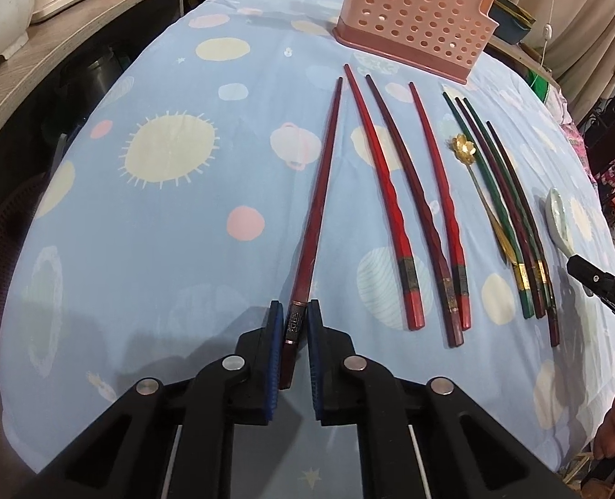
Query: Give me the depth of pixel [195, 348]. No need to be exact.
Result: 4 in
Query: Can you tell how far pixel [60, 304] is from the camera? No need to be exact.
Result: 4 in
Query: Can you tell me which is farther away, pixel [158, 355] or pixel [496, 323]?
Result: pixel [496, 323]
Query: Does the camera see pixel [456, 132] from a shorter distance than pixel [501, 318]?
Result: no
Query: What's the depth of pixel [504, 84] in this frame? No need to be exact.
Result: 13 in
